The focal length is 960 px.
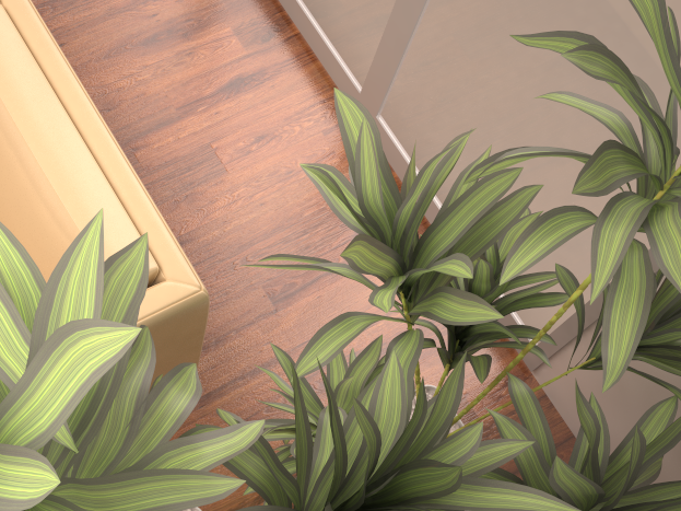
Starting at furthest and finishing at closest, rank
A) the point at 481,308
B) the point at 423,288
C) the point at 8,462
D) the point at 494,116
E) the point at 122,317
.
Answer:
the point at 494,116
the point at 423,288
the point at 481,308
the point at 122,317
the point at 8,462

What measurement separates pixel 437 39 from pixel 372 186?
1289 mm

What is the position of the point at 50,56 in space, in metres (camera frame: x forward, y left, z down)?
(2.35, 0.70, -0.48)

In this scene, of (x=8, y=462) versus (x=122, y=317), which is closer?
(x=8, y=462)

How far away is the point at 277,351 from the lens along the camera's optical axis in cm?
225

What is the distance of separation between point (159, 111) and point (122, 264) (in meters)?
2.30

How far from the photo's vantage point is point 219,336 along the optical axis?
298 cm

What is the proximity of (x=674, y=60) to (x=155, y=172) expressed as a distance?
2017 mm

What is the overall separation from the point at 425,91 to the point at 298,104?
57 centimetres

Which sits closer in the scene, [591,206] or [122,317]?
[122,317]

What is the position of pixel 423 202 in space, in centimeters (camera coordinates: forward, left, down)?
(171, -14, -9)

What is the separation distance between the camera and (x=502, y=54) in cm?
262

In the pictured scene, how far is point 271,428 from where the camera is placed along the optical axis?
2166mm

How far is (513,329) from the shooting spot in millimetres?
2123

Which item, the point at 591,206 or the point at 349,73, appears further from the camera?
the point at 349,73

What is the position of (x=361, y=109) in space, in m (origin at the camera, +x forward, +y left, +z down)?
(1.69, -0.03, -0.24)

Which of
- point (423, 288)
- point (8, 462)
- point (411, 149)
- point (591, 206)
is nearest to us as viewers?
point (8, 462)

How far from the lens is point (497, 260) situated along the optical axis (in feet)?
6.60

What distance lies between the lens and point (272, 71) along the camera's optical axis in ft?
11.3

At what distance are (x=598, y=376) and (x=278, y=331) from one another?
97 cm

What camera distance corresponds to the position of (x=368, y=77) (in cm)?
323

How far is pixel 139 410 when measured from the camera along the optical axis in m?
1.28

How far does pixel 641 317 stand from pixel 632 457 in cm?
23
